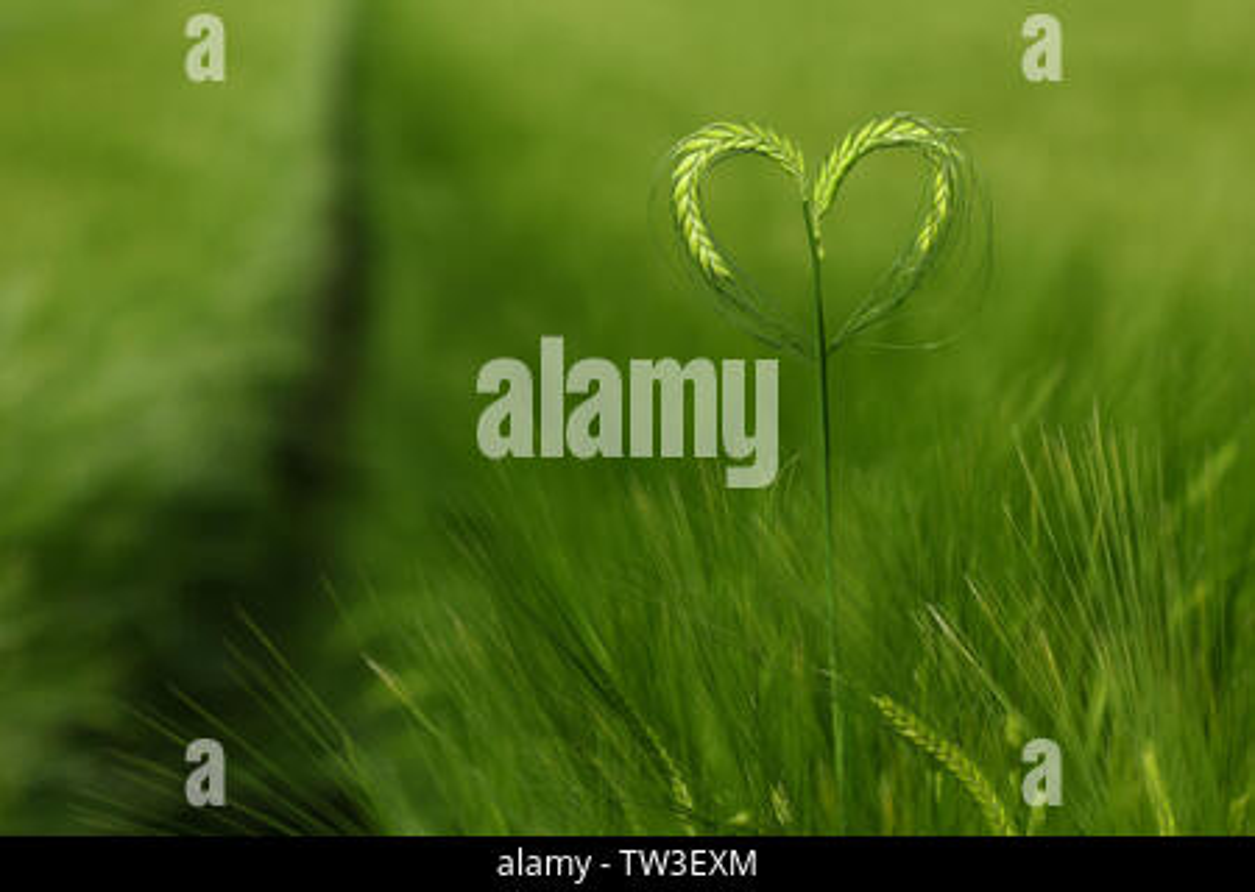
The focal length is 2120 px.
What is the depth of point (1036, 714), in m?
0.933
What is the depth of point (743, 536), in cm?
93.9
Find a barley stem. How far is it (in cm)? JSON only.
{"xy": [826, 466], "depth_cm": 90.2}
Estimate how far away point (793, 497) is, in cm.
93.6
